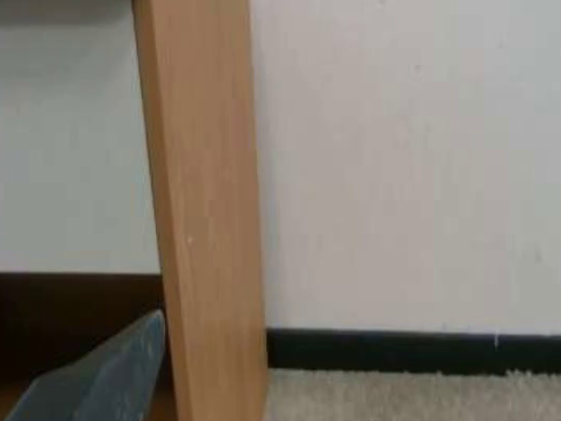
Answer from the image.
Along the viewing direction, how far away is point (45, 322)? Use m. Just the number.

0.789

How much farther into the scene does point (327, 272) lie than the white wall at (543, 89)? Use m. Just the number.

0.109

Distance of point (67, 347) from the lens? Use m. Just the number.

0.746

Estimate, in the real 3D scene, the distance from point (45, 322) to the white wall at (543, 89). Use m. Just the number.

0.760

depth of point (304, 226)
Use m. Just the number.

0.781

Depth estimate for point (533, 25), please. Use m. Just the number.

0.669

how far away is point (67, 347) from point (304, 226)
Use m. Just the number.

0.360

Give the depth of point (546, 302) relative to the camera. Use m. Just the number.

0.775

